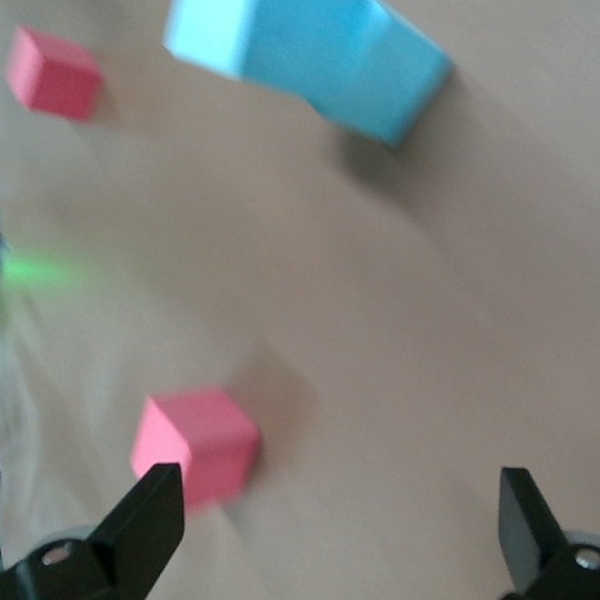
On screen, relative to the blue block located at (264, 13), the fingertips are lower.
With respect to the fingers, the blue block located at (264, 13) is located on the left.
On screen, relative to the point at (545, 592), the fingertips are higher.
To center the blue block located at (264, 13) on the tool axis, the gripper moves 1 inch left and 6 inches up.
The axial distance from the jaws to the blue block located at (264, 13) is 3 inches.
